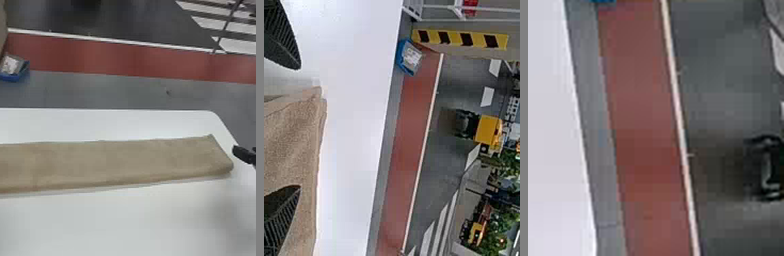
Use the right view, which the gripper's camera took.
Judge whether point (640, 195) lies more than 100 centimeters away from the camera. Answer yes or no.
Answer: Yes.
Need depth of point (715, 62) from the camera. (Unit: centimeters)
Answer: Approx. 405.8 centimeters.
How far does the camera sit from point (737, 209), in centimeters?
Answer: Approx. 398.2 centimeters.
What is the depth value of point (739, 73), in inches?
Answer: Approx. 190.2 inches.
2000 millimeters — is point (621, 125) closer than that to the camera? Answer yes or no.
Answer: No.
